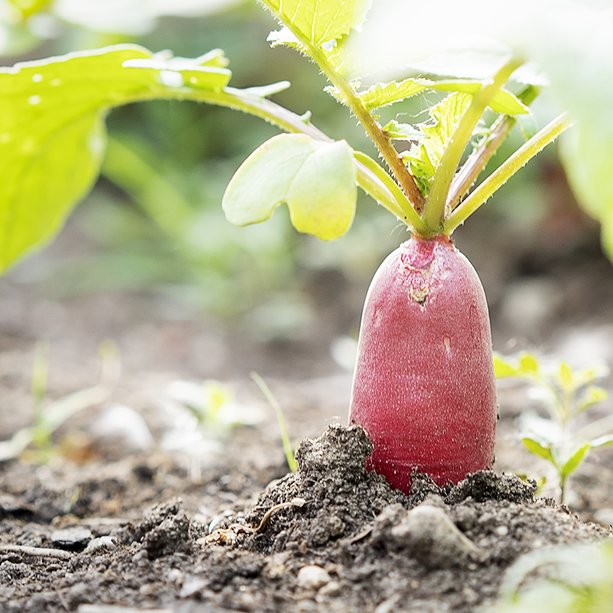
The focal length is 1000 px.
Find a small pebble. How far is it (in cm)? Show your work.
Position in the image: (432, 538)
Opposite edges: (401, 521), (469, 556)
Size in pixels = √((469 - 401)² + (556 - 521)²) = 76 px
Actual size ≈ 1.2 cm
Depth = focal length × actual size / size in pixels = 1000 × 1.2 / 76 = 15.8 cm
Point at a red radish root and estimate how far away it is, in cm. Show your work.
Position in the image: (425, 366)
Opposite edges: (421, 238), (428, 474)
Size in pixels = √((428 - 421)² + (474 - 238)²) = 236 px
Actual size ≈ 4.3 cm
Depth = focal length × actual size / size in pixels = 1000 × 4.3 / 236 = 18.2 cm
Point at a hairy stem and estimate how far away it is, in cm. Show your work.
Position in the image: (459, 145)
Opposite edges: (425, 223), (511, 60)
Size in pixels = √((511 - 425)² + (223 - 60)²) = 184 px
Actual size ≈ 3.2 cm
Depth = focal length × actual size / size in pixels = 1000 × 3.2 / 184 = 17.4 cm
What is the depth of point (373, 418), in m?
0.18
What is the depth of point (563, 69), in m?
0.14
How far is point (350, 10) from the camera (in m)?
0.17
